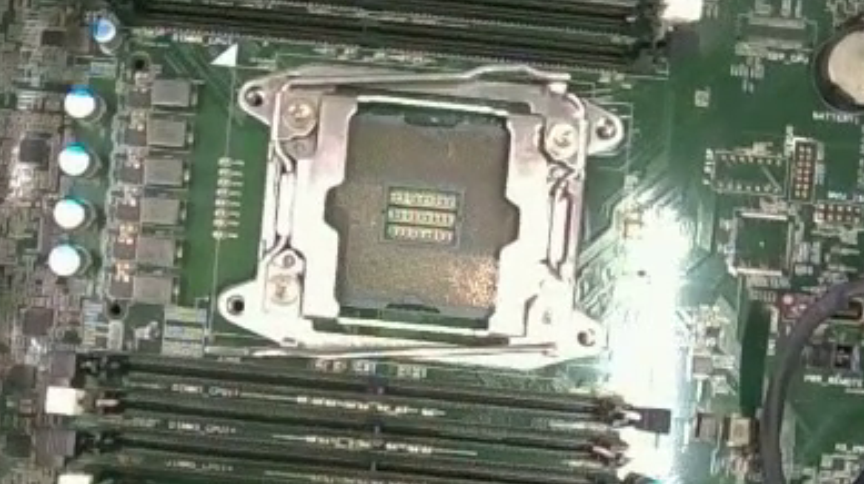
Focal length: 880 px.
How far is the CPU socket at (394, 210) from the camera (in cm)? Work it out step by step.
Physical span: about 8.4 cm
Edges: (266, 203), (581, 221)
Span in the image = sqrt((581 - 266)^2 + (221 - 203)^2) = 316 px
Depth = focal length * physical span / span in the image = 880 * 8.4 / 316 = 23.4 cm
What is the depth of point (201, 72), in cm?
23.6
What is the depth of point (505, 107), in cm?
23.3
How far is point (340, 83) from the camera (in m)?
0.23
